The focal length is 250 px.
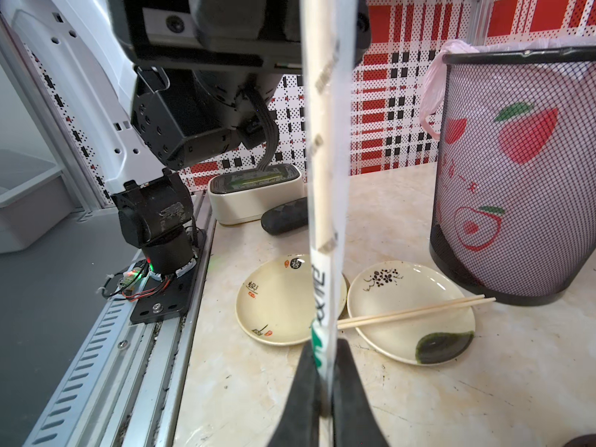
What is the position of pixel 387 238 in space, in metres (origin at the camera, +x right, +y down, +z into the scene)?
(0.171, 0.026, 0.454)

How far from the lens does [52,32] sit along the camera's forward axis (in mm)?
277

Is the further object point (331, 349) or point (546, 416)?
point (546, 416)

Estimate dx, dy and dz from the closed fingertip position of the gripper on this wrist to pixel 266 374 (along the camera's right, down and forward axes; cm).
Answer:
(-4.4, 10.5, 18.5)

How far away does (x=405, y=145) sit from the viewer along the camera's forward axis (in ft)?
2.468

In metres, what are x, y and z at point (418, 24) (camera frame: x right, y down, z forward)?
(0.311, -0.476, 0.604)

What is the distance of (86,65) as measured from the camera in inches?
11.54

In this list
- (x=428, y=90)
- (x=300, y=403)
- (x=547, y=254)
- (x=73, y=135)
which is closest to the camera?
(x=300, y=403)

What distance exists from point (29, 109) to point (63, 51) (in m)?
0.418

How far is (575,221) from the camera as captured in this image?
9.25 inches

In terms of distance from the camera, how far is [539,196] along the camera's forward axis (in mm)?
234

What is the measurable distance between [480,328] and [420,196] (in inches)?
13.74

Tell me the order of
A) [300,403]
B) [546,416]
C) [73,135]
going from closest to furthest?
1. [300,403]
2. [546,416]
3. [73,135]

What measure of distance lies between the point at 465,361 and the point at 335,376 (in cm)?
26.8

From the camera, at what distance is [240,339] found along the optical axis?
320 mm

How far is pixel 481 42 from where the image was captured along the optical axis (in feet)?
2.059

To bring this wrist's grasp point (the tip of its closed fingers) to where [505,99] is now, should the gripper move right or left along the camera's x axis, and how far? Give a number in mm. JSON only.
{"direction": "right", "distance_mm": 189}

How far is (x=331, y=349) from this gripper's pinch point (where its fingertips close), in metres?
0.022

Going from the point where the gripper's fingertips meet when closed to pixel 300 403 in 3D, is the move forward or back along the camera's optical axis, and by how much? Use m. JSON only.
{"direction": "back", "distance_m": 0.027}

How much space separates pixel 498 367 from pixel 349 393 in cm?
28.6

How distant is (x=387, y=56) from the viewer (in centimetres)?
62.9

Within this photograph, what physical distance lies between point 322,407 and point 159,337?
328 millimetres

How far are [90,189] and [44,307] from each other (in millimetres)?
334

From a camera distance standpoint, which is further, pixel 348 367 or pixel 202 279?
pixel 202 279

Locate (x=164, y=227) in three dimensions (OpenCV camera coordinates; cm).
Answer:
(-18.0, 0.5, 36.3)

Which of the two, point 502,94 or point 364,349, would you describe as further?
point 364,349

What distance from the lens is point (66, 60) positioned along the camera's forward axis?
0.287 m
